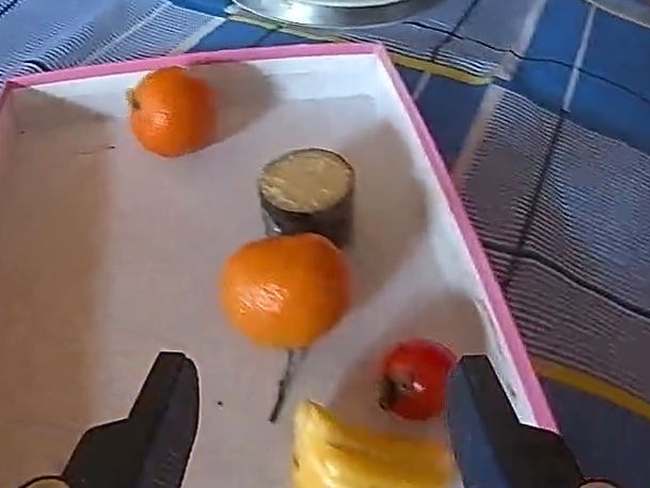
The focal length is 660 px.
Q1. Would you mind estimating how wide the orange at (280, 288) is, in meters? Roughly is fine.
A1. 0.04 m

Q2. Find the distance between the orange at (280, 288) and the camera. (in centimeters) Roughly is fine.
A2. 20 cm

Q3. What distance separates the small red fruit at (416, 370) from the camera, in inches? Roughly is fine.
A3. 7 in

